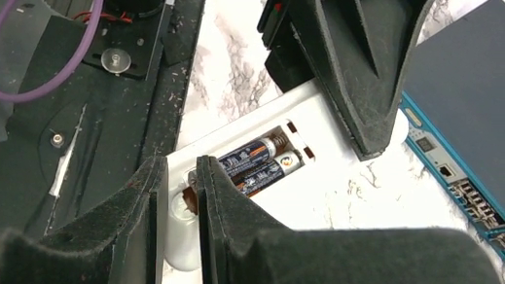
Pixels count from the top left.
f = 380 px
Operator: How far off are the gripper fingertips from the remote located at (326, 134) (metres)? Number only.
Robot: 0.070
